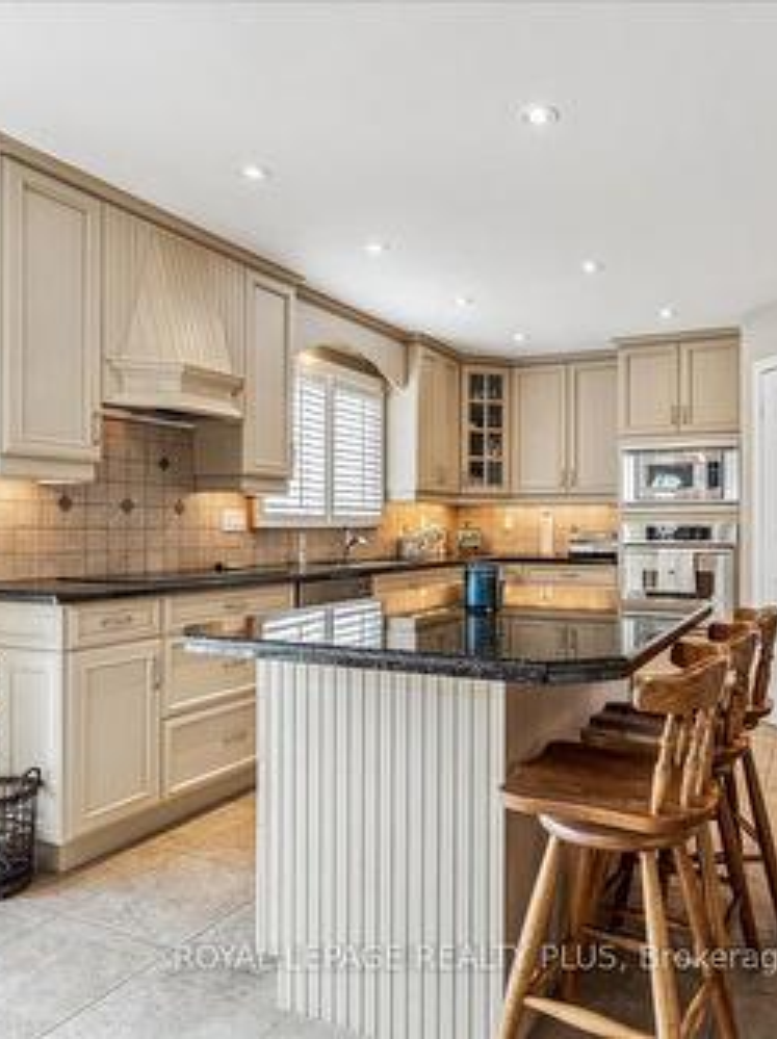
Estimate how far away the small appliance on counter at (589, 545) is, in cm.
627.0
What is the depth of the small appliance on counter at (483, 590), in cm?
240.8
